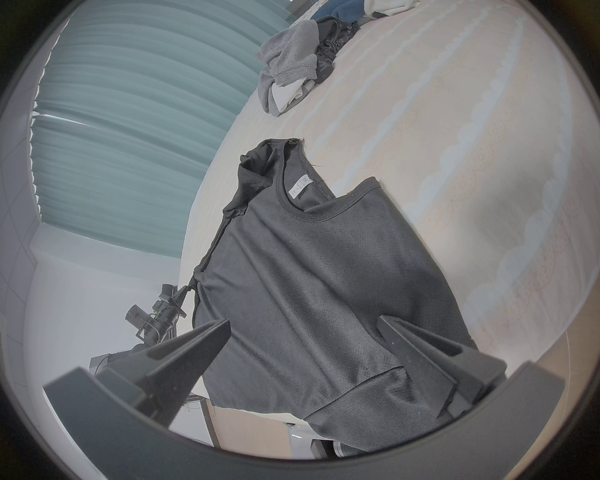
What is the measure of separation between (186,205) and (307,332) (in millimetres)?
2087

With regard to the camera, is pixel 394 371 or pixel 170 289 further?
pixel 170 289

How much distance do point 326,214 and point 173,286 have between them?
105.71 inches

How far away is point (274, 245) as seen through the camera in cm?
20.4

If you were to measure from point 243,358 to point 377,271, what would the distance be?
227 mm

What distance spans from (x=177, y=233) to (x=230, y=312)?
7.494ft

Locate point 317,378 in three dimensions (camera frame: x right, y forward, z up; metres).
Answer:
(0.016, 0.114, -0.120)

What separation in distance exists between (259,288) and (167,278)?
2659 mm

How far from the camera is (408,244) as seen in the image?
0.096 meters

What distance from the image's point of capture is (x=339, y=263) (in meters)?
0.131

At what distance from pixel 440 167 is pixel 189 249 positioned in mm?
1035

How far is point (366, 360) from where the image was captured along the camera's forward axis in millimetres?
95

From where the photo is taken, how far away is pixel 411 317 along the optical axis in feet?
0.276

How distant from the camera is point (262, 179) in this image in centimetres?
25.4

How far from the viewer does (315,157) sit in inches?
7.67

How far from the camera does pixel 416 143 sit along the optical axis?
105 millimetres

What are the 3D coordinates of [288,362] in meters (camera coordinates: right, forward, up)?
(-0.011, 0.141, -0.125)

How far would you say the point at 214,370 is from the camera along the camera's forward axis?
27.2cm

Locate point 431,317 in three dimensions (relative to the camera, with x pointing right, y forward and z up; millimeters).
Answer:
(80, 75, -46)

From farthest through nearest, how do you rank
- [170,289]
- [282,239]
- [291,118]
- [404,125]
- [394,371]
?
1. [170,289]
2. [291,118]
3. [282,239]
4. [404,125]
5. [394,371]

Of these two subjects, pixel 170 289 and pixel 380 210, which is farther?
pixel 170 289

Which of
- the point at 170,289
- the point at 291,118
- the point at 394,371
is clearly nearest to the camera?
the point at 394,371

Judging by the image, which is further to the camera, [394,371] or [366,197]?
[366,197]
